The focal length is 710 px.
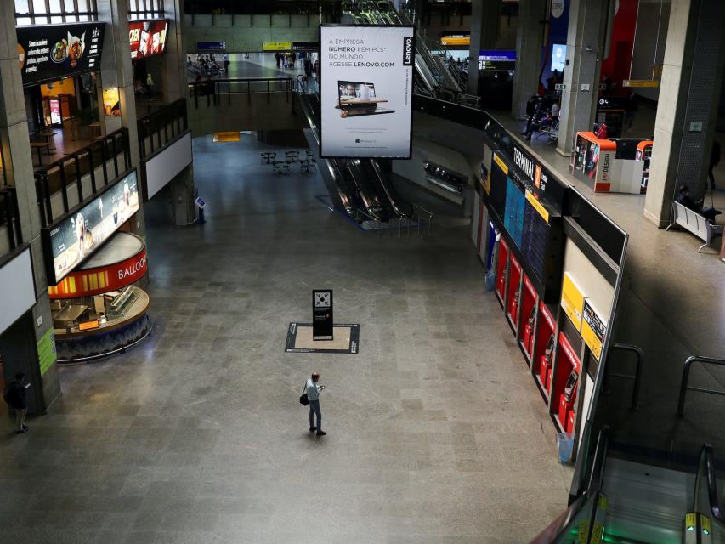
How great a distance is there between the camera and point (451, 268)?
22.2m

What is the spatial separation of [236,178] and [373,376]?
69.1 ft

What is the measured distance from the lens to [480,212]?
75.3ft

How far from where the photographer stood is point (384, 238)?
25.2 m

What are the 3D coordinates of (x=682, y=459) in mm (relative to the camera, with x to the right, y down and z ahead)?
(2872, 1681, 6441)

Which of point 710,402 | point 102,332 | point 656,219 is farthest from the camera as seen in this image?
point 102,332

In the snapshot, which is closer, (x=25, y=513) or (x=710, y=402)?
(x=710, y=402)

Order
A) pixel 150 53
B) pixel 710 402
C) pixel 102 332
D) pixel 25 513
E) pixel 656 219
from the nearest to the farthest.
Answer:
pixel 710 402 < pixel 25 513 < pixel 656 219 < pixel 102 332 < pixel 150 53

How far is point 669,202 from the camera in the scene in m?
13.2

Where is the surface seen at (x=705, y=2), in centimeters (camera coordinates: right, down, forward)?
(568, -448, 1193)

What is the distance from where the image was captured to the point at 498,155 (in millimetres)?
18908

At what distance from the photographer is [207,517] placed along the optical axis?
10.8 m

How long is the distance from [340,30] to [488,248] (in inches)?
301

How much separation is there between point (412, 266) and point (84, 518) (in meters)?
13.6

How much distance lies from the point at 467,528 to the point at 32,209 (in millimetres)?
9566

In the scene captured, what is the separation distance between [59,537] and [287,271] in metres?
12.3

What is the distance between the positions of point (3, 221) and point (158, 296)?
782cm

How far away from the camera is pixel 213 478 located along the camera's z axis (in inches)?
463

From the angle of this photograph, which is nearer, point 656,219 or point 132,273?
point 656,219

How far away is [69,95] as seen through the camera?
2350cm

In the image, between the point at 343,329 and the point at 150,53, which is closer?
the point at 343,329

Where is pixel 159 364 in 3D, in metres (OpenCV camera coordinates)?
(-4.56, 2.07, 15.88)

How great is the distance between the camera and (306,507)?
11086 mm
